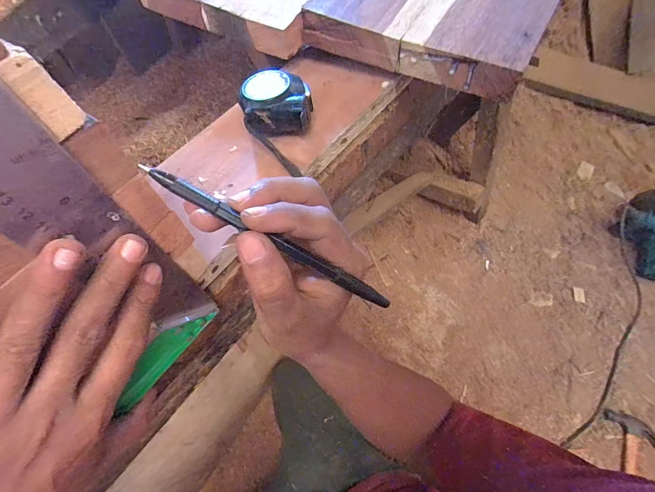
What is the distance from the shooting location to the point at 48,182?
0.15m

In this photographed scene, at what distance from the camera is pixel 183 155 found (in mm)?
333

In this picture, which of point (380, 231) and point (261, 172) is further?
point (380, 231)

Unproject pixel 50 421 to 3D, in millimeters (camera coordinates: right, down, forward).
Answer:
(-131, 83, 165)

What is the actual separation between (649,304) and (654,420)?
300 millimetres

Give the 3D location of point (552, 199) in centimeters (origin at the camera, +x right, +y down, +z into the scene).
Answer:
(69.2, -14.1, 107.7)

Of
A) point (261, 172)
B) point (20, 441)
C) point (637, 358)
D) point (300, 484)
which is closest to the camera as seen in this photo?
point (20, 441)

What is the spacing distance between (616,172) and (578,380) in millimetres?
763

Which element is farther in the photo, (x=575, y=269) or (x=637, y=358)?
(x=575, y=269)

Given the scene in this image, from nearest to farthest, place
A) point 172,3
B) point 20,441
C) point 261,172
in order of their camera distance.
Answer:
point 20,441, point 261,172, point 172,3

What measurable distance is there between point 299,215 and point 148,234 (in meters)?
0.09

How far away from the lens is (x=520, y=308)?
96.6 centimetres

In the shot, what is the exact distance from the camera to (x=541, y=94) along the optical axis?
3.977 ft

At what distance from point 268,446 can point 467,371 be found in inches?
20.48

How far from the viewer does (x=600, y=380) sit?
851 millimetres

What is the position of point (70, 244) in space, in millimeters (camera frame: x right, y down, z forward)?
(-115, -1, 157)

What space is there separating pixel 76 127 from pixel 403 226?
0.99m

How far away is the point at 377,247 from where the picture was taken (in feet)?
3.50

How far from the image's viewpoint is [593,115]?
122.3 cm

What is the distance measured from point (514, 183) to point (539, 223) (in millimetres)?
234

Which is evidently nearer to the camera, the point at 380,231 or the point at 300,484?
the point at 300,484

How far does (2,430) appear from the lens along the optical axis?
15.2cm

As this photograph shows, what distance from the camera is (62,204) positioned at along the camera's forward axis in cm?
15.6
